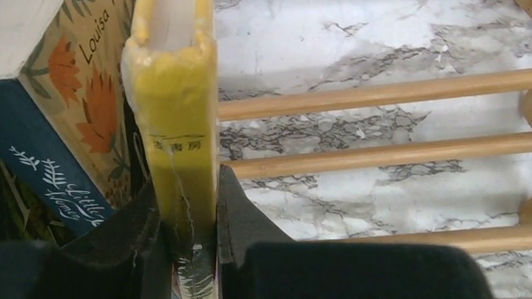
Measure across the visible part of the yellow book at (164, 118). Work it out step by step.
Physical size ≈ 1.4 cm
Edges: (135, 119), (215, 117)
Size in the image = √((215 − 135)² + (119 − 117)²) = 80 px
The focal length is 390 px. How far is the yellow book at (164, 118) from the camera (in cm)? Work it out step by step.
Depth = focal length × physical size / size in the image = 390 × 1.4 / 80 = 6.8 cm
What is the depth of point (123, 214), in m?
0.095
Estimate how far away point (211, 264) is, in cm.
10.8
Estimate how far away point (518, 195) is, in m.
0.323
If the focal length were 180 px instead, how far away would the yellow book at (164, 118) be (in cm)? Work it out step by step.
Depth = focal length × physical size / size in the image = 180 × 1.4 / 80 = 3.1 cm
